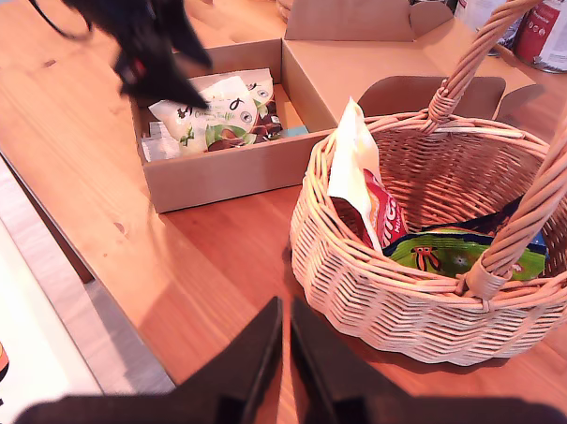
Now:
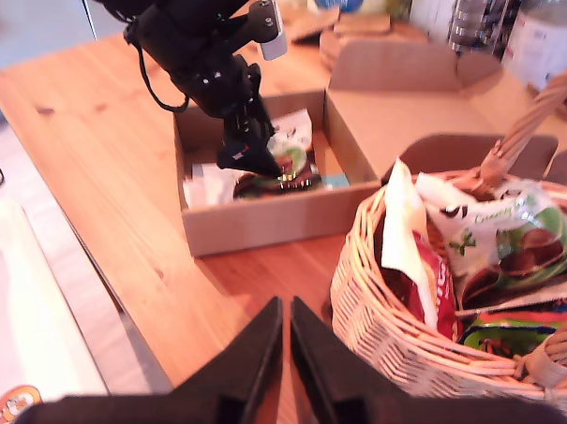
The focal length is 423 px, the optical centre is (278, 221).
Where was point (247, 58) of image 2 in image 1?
[201, 7]
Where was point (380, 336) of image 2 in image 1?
[335, 266]
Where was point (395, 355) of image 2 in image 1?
[348, 282]
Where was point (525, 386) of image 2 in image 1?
[465, 300]
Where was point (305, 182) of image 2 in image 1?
[266, 135]
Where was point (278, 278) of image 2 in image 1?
[240, 227]
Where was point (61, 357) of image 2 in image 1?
[23, 310]
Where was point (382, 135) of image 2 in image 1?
[339, 83]
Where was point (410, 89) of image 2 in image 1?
[366, 39]
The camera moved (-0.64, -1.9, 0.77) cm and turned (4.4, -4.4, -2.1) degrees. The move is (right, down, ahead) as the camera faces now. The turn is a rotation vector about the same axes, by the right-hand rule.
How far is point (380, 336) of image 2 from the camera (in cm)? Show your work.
In image 1: (335, 266)
Lens distortion: small
With the camera's turn undone = (335, 266) rotated by (-4.4, 4.4, 2.1) degrees = (367, 303)
Shift in y = 303 - 336 = -33 px
Pixels from centre = 303 - 221 = 82 px
Depth = (focal length * move down - pixels from centre * move ahead) / shift = (423 * (-1.9) - 82 * 0.77) / (-33) = (-803.7 - 63.14) / (-33) = -866.84 / (-33) = 26.3 cm
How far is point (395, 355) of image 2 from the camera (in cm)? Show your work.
In image 1: (348, 282)
Lens distortion: small
With the camera's turn undone = (348, 282) rotated by (-4.4, 4.4, 2.1) degrees = (380, 320)
Shift in y = 320 - 355 = -35 px
Pixels from centre = 320 - 221 = 99 px
Depth = (focal length * move down - pixels from centre * move ahead) / shift = (423 * (-1.9) - 99 * 0.77) / (-35) = (-803.7 - 76.23) / (-35) = -879.93 / (-35) = 25.1 cm
